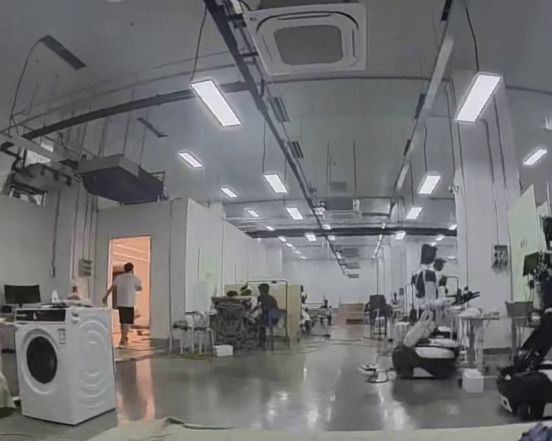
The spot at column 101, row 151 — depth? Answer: about 791.9 cm
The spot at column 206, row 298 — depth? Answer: about 785.2 cm
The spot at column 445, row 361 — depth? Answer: about 366.4 cm
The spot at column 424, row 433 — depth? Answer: about 88.5 cm
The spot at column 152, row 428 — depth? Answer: about 100.4 cm
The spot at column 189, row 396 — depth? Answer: about 337.4 cm
